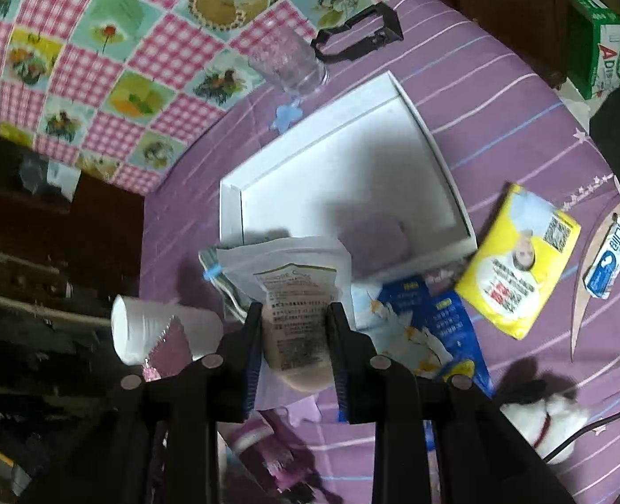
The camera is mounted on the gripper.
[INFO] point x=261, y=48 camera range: 30.0 cm
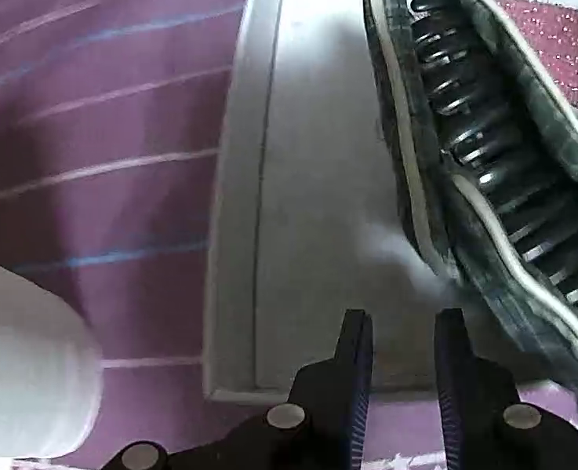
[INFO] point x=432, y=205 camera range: 10.1 cm
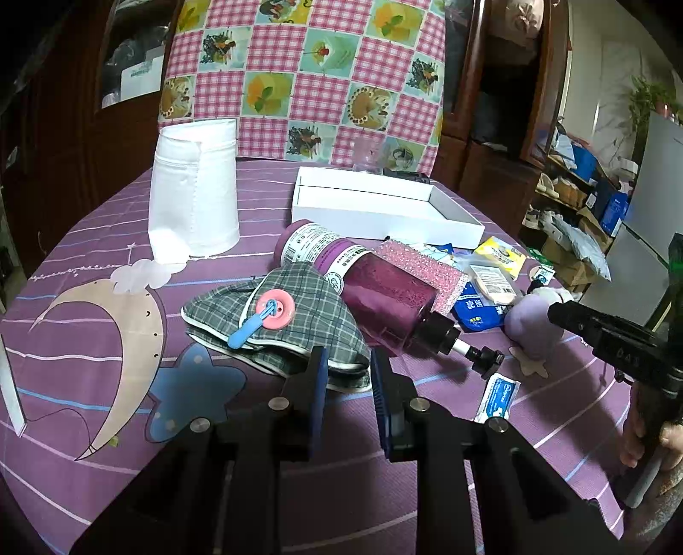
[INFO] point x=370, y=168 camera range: 52.4 cm
